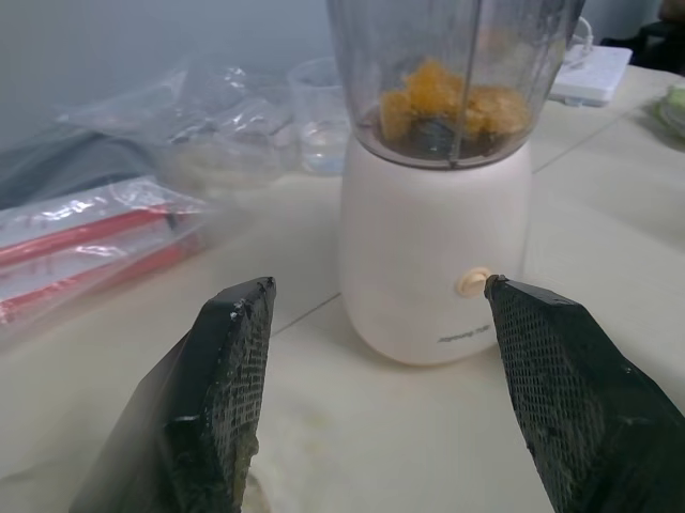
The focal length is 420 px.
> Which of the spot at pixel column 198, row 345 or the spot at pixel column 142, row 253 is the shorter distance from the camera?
The spot at pixel column 198, row 345 is nearer the lens.
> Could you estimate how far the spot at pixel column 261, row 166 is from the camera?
It's about 50.3 centimetres away.
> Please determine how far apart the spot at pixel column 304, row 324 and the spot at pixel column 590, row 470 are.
approx 29.4 centimetres
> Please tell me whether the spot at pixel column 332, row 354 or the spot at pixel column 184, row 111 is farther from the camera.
The spot at pixel column 184, row 111, by depth.
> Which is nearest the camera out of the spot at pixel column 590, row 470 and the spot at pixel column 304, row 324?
the spot at pixel column 590, row 470
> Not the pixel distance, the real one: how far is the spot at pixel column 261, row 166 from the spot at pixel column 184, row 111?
approx 11.9 centimetres
